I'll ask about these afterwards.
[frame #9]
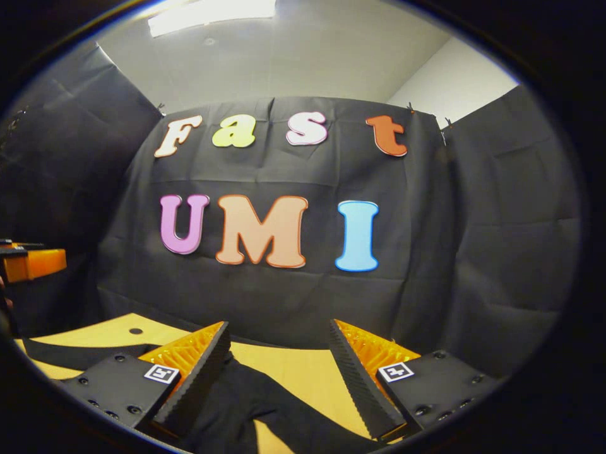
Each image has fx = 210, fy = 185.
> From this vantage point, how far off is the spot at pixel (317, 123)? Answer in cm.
Its depth is about 91 centimetres.
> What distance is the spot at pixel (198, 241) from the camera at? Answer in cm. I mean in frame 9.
It's roughly 80 centimetres from the lens.
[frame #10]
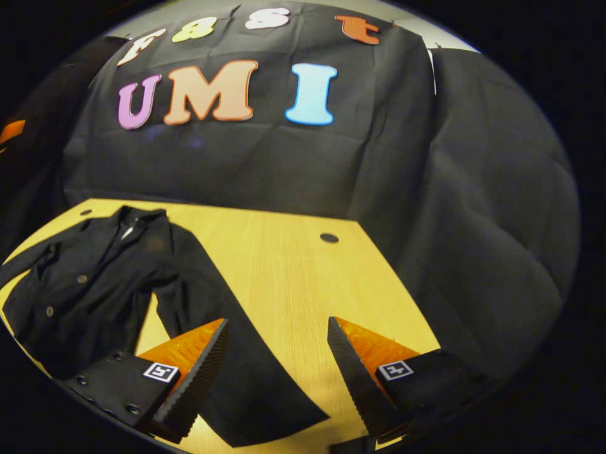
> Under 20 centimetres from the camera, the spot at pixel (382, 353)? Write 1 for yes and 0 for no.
1
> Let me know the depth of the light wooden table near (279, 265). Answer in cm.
It's roughly 40 centimetres from the lens.
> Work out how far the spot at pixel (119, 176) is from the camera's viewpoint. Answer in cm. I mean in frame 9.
Its depth is about 79 centimetres.
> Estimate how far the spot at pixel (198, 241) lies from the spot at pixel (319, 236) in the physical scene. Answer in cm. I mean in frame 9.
About 50 centimetres apart.
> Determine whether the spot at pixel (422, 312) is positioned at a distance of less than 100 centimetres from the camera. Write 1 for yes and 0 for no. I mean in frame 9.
1
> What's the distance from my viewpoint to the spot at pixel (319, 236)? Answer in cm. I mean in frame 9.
79 centimetres.
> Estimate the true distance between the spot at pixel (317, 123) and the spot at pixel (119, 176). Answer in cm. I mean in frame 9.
Around 111 centimetres.
